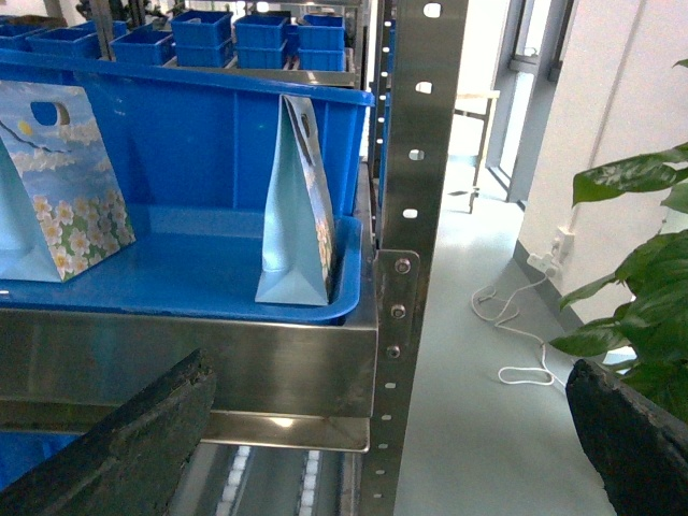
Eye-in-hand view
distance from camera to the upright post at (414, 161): 346 millimeters
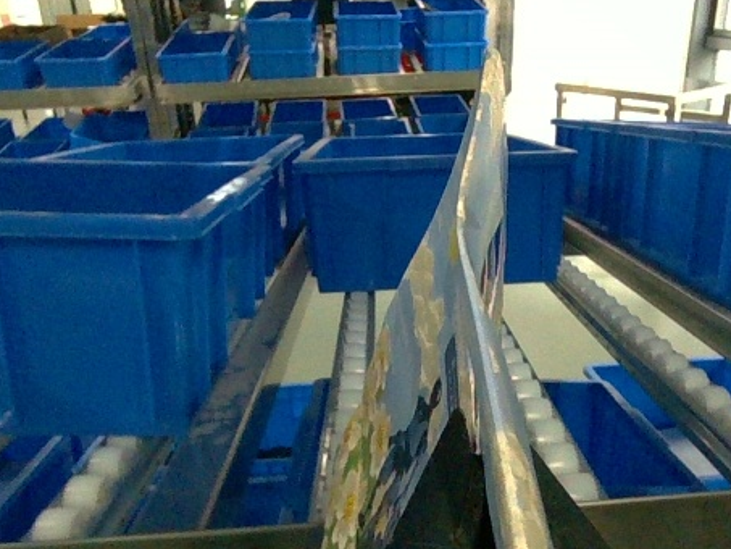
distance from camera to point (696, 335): 609 millimeters
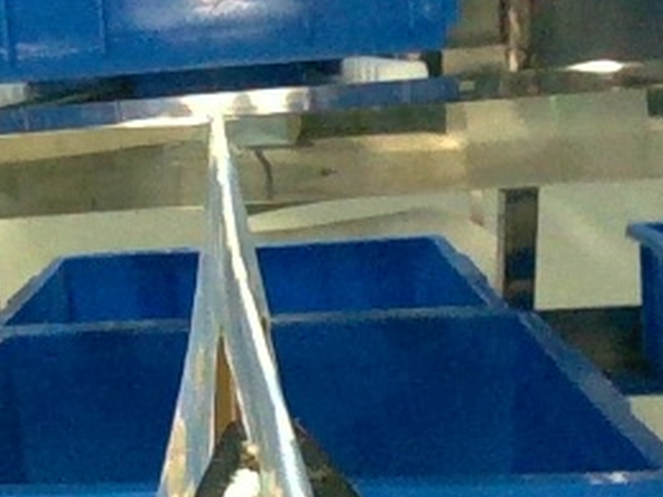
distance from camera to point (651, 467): 589 millimeters
